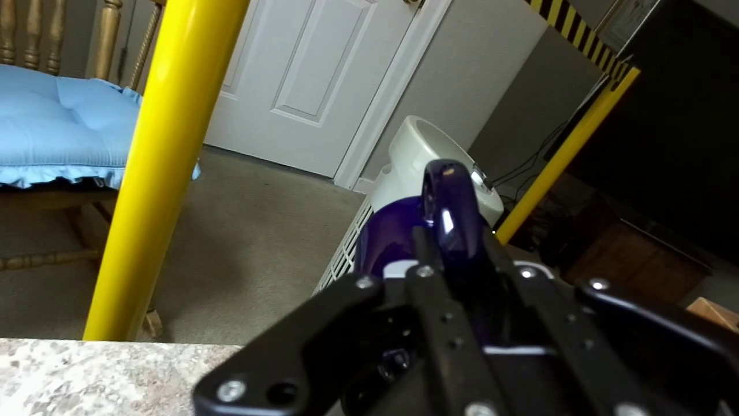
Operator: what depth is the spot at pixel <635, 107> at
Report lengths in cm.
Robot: 183.3 cm
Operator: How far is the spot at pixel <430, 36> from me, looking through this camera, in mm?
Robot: 1776 mm
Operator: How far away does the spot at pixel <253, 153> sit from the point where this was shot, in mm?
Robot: 1884 mm
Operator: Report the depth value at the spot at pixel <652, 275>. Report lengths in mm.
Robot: 2267 mm
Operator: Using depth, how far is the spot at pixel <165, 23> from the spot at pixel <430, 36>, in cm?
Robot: 157.6 cm
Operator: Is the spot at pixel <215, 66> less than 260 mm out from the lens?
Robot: no
